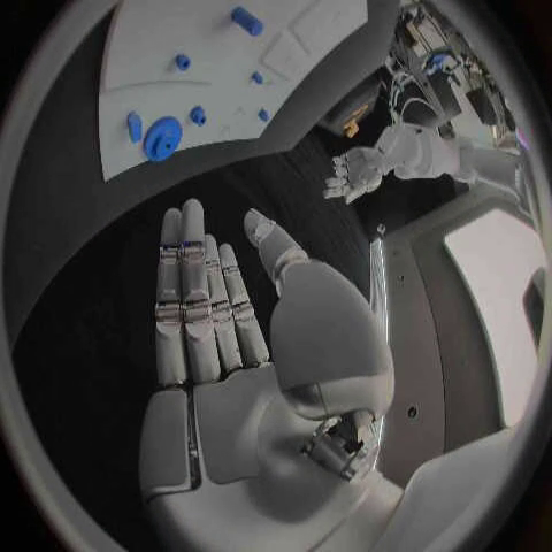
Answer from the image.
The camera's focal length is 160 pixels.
Of pixel (392, 200) and pixel (266, 201), the shallower in depth is pixel (266, 201).
Going straight from pixel (350, 116) to pixel (392, 200) covers 1.6 meters.
The camera sees pixel (350, 116) at a depth of 1.2 meters.
